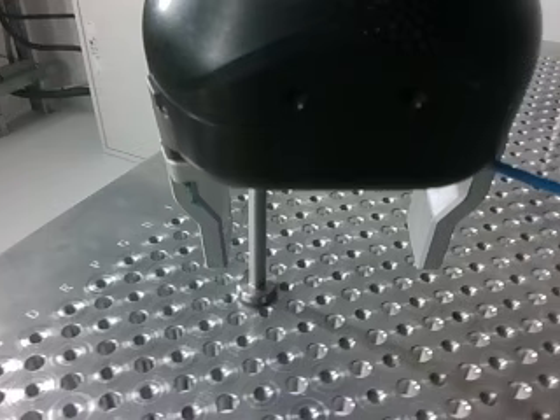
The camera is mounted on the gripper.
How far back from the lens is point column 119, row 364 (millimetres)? 220 mm
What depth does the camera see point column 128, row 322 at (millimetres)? 240 mm
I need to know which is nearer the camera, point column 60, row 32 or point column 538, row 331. point column 538, row 331
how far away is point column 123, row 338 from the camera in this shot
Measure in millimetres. 232 mm
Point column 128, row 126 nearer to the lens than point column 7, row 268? nope
